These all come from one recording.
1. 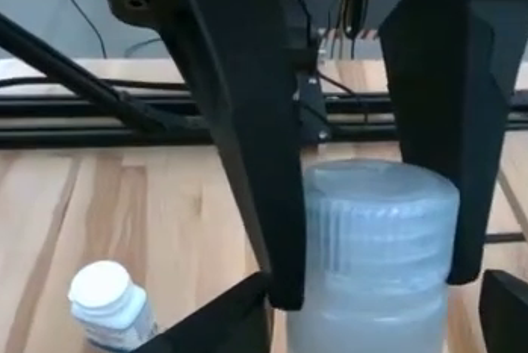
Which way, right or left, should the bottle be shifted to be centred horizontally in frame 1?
left
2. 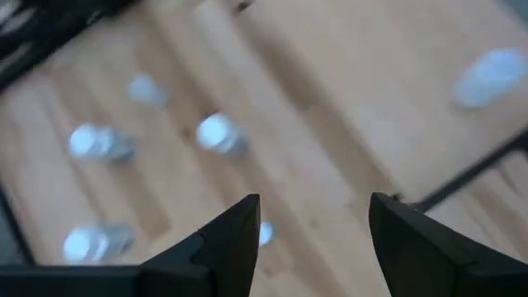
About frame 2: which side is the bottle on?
left
